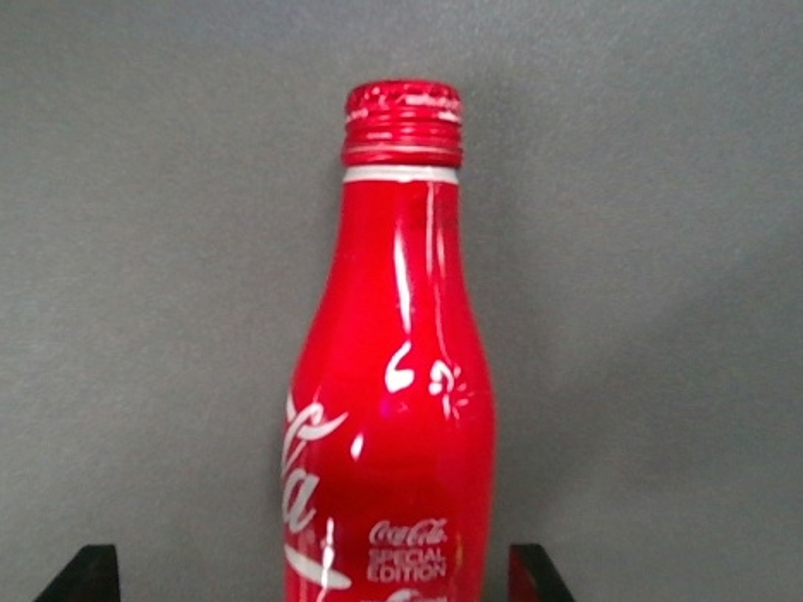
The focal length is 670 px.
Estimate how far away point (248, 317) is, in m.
0.190
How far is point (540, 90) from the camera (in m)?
0.178
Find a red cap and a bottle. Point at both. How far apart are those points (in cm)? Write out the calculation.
Red cap: pixel (399, 121), depth ≈ 14.5 cm
Bottle: pixel (387, 441), depth ≈ 14.0 cm
Difference across the image ≈ 6.9 cm
Depth difference = 14.5 − 14.0 = 0.5 cm
Total distance = √(difference across the image² + depth difference²) = √(6.9² + 0.5²) = 6.9 cm
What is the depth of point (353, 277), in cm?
14.9
